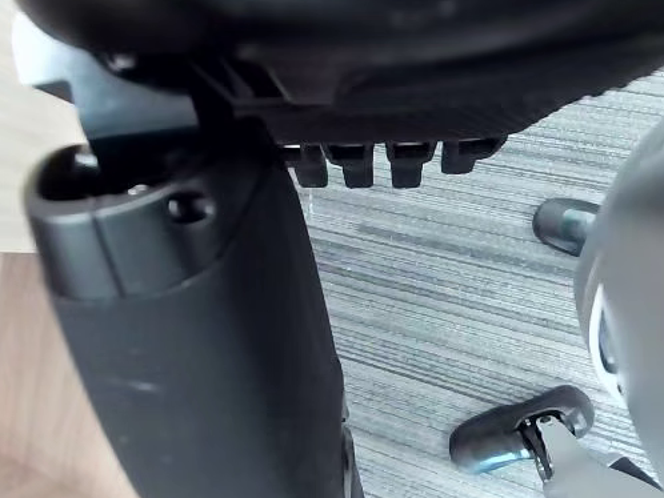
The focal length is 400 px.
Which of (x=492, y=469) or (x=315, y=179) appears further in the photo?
(x=492, y=469)

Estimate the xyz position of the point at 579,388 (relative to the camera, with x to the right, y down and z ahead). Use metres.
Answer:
(0.324, 0.183, 0.510)

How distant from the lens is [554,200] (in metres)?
0.513

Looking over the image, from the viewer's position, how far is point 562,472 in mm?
382

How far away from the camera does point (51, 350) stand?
2.105ft

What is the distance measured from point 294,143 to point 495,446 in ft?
1.775

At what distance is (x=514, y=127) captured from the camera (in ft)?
0.251

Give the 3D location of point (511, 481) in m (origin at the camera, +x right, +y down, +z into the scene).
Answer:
(0.242, 0.314, 0.534)

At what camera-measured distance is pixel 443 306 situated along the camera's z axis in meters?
0.557

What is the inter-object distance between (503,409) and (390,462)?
7.07 inches

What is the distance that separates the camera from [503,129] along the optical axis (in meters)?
0.078

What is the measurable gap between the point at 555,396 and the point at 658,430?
0.468m

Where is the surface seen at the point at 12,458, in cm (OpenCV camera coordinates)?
(-46.1, 30.4, 61.5)

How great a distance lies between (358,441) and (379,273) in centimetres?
24.7

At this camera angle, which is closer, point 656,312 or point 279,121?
point 279,121

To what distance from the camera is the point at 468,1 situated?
4.2 cm

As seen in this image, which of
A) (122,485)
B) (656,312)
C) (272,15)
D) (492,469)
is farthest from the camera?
(122,485)

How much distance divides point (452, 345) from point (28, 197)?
56.4cm

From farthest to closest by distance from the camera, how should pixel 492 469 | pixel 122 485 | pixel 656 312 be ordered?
1. pixel 122 485
2. pixel 492 469
3. pixel 656 312

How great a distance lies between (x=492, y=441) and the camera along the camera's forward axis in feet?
1.650

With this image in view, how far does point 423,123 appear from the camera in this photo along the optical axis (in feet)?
0.235

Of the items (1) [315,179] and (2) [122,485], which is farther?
(2) [122,485]

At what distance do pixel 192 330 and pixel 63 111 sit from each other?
374 millimetres
